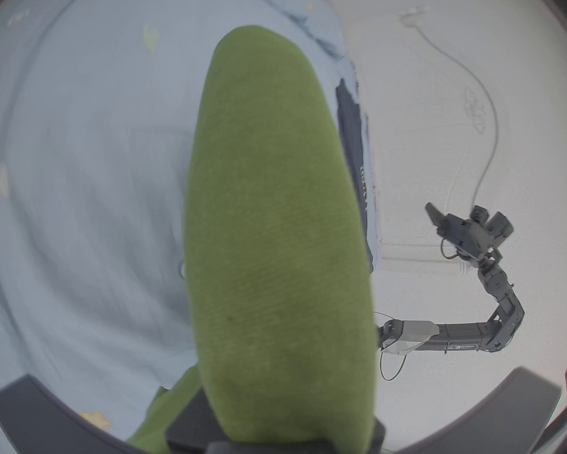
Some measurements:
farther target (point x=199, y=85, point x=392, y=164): point x=392, y=164
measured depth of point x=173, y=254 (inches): 6
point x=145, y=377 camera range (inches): 5
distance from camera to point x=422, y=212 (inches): 28
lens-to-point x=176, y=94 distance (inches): 6
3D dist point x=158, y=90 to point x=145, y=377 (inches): 12
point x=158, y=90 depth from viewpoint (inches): 5
